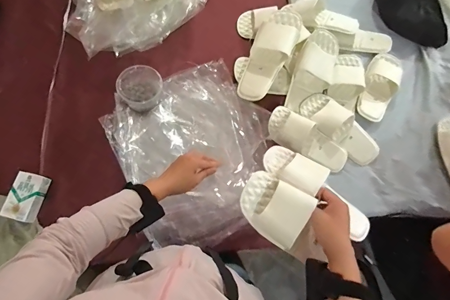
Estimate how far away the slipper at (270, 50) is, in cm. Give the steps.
Edge pixels: (291, 12), (243, 99)
Physical size parallel to the image plane ≈ 27.0 cm
Apparent size = √((291 - 243)² + (99 - 12)²) = 99 px
Focal length ≈ 290 px
Distance from the camera = focal length · physical size / apparent size = 290 · 27.0 / 99 = 79.1 cm
